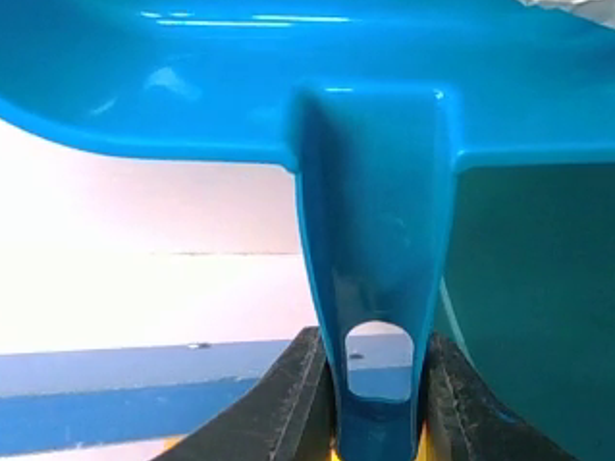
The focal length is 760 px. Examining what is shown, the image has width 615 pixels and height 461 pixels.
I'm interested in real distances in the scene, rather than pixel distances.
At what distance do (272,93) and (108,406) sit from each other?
95mm

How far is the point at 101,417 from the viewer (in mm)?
166

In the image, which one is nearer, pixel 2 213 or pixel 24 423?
pixel 24 423

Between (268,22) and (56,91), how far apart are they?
33 millimetres

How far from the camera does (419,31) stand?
11.2cm

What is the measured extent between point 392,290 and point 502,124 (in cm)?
3.0

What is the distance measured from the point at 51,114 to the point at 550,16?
0.071 m

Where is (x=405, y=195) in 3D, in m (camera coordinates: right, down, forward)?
(0.014, -0.005, 0.104)

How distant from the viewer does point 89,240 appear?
1.839 feet

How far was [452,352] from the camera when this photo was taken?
0.127 meters

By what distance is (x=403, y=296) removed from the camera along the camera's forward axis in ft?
0.367

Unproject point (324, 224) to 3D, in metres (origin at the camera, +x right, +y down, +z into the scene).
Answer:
(0.003, -0.001, 0.106)

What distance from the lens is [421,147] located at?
0.100 m

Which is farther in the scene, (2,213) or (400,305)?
(2,213)

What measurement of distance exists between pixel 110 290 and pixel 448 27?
484 mm

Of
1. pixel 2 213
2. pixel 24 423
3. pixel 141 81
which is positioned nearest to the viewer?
pixel 141 81

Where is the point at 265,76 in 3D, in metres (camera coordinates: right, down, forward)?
(-0.005, -0.021, 0.104)

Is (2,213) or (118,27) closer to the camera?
(118,27)

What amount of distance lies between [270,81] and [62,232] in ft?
1.578

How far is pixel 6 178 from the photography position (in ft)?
1.671

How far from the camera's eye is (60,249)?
559 millimetres

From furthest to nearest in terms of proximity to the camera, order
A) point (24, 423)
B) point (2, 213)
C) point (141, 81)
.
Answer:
point (2, 213), point (24, 423), point (141, 81)

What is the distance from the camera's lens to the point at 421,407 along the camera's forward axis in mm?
120
